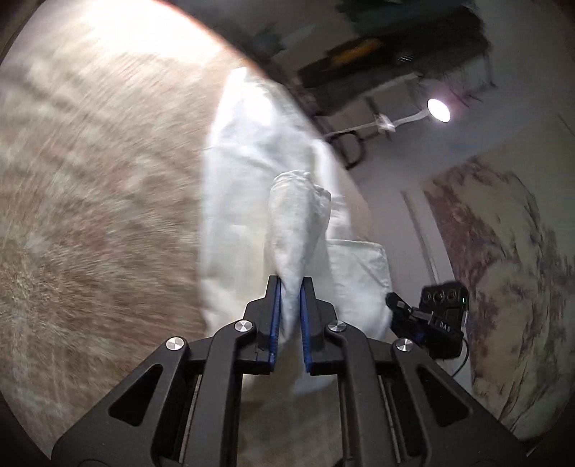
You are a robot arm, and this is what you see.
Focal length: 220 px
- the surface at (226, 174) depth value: 7 in.
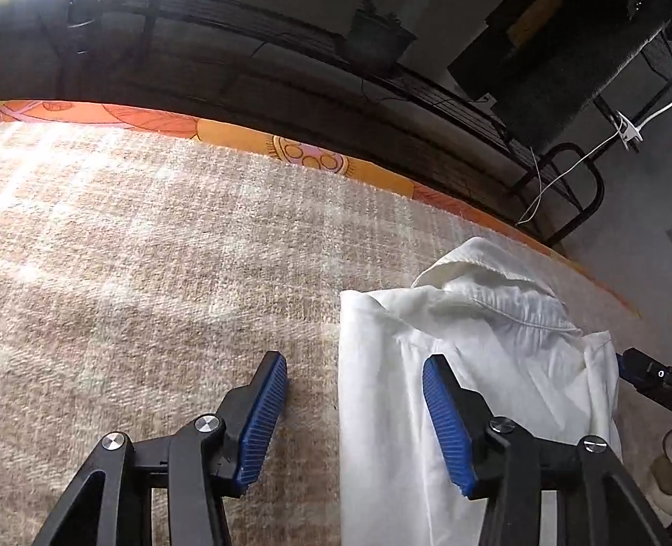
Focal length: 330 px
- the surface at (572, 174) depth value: 42 in.
